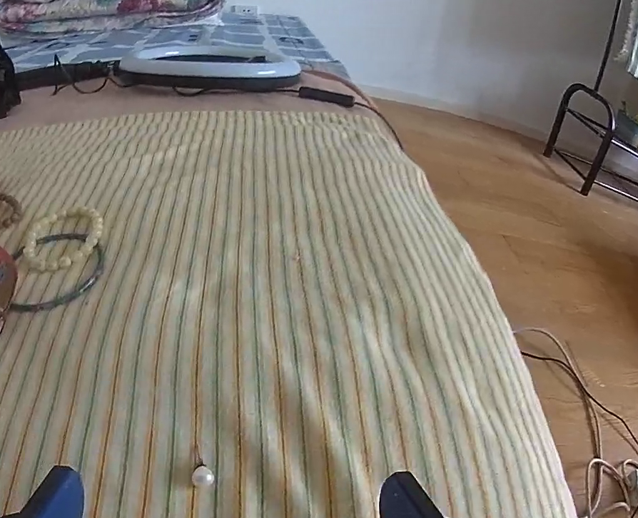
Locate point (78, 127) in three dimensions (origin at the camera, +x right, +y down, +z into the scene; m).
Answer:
(-0.235, -0.147, 0.391)

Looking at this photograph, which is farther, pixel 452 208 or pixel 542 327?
pixel 452 208

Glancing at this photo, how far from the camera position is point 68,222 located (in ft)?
0.866

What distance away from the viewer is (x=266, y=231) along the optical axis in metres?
0.283

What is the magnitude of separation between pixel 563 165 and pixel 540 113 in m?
0.311

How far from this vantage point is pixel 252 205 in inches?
11.99

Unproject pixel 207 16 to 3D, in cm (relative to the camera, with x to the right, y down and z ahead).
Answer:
(-27.2, -71.1, 110.1)

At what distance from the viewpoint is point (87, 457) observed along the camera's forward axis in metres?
0.143

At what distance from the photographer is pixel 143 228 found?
0.867 ft

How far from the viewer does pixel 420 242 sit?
1.005 ft

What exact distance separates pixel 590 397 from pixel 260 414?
757 millimetres

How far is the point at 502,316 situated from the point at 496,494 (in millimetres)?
132

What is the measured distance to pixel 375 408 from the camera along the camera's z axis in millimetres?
189

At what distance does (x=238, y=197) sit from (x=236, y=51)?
0.476m

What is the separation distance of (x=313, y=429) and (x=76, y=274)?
16.1cm

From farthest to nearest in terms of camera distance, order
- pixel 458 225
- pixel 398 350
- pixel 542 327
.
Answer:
pixel 458 225, pixel 542 327, pixel 398 350

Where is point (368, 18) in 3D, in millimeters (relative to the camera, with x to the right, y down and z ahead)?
(238, -959, 1562)

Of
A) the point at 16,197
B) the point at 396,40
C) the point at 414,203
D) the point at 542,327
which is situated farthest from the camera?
the point at 396,40

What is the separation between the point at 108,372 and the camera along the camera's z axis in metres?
0.177

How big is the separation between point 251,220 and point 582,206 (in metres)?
1.491

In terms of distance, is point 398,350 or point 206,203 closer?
point 398,350

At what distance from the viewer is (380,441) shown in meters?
0.176

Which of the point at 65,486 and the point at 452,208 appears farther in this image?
the point at 452,208
